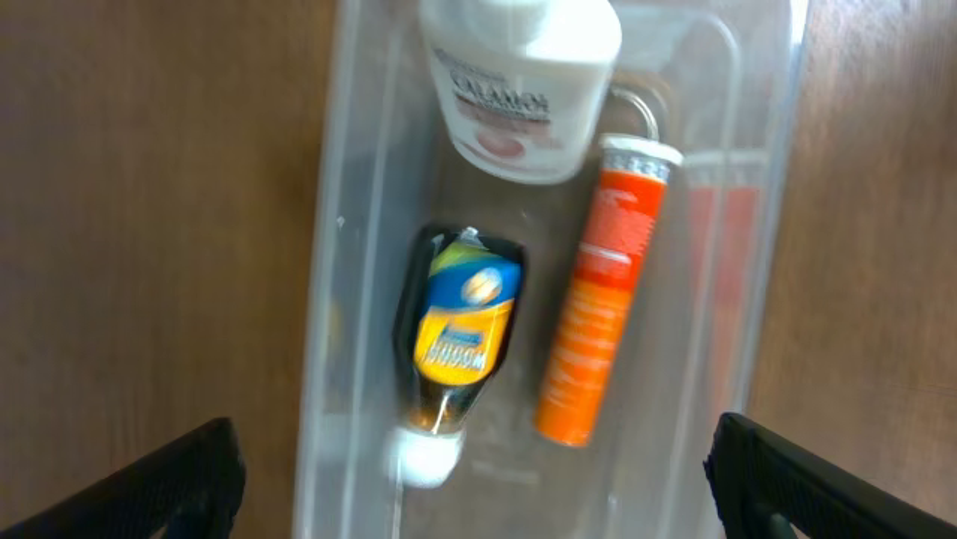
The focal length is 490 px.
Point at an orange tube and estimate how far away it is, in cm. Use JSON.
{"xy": [639, 159], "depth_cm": 20.1}
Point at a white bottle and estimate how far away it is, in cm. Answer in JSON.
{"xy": [524, 53], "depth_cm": 14.0}
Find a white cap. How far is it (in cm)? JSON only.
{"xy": [423, 451], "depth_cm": 23.7}
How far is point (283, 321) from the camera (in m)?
0.267
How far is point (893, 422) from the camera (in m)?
0.226
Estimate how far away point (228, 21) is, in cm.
25.5
